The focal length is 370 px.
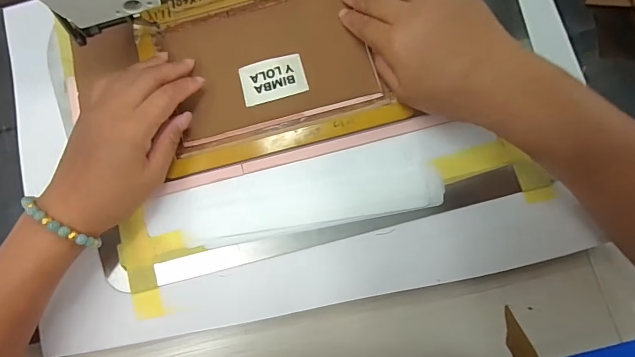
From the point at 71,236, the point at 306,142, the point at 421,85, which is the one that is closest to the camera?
the point at 71,236

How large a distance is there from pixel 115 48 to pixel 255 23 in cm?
13.6

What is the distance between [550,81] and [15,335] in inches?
16.00

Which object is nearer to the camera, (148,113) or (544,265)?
(148,113)

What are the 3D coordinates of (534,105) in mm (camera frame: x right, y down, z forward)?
(137, -48, 257)

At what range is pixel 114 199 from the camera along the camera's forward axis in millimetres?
252

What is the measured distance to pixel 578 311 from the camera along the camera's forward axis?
13.09 inches

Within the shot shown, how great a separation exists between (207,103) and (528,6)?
305mm

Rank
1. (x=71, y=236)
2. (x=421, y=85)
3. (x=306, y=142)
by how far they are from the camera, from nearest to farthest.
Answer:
1. (x=71, y=236)
2. (x=421, y=85)
3. (x=306, y=142)

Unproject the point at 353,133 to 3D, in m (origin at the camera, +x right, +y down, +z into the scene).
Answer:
(0.029, -0.040, 0.326)

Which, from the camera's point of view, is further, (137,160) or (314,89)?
(314,89)

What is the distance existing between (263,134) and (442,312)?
0.22 meters

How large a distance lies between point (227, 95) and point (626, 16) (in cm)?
35.6

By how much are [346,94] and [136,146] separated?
182 millimetres

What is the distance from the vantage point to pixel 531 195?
32.9 cm

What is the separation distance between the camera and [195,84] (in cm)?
29.3

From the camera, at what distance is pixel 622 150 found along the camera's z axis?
0.26 metres

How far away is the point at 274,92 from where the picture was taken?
1.076ft

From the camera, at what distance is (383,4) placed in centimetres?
30.3

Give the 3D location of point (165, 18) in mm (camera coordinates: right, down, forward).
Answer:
(-146, -153, 331)

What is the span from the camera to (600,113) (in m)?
0.25

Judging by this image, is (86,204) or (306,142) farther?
(306,142)

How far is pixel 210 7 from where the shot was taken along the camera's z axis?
338 millimetres
